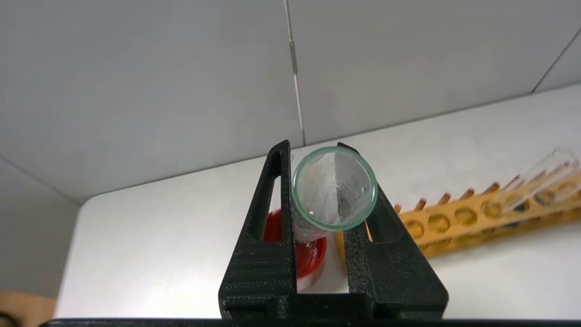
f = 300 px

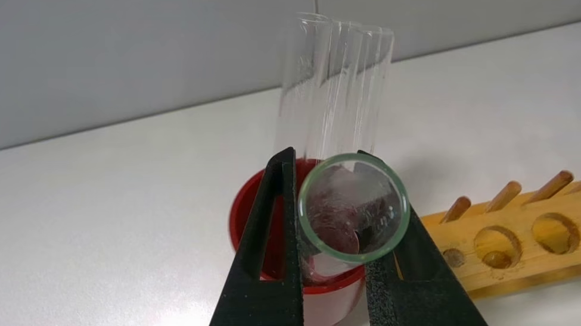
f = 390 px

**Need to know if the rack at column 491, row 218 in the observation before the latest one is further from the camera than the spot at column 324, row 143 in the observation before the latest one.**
No

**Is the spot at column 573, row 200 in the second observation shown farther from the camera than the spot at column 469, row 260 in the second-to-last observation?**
No

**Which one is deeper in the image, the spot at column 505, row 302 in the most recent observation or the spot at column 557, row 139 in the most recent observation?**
The spot at column 557, row 139 in the most recent observation

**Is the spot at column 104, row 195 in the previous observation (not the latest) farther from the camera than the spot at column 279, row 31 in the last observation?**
Yes

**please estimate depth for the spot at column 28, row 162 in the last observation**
0.364 m

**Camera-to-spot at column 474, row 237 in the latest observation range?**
0.193 m

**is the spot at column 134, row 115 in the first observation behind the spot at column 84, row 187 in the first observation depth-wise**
No

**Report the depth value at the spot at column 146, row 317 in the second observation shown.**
0.281 m

